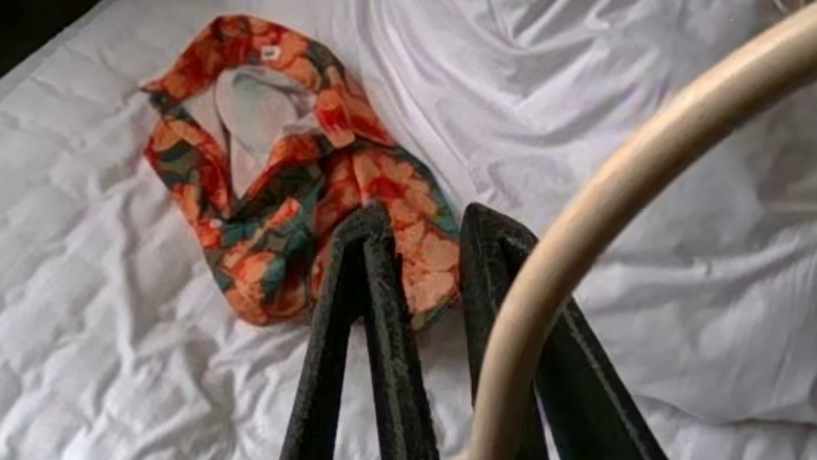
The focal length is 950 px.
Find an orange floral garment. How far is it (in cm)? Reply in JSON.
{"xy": [285, 165], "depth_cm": 89.8}
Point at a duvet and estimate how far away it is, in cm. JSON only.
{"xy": [738, 178], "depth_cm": 85.0}
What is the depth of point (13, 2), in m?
1.889
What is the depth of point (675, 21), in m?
0.850
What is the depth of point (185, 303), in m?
0.916
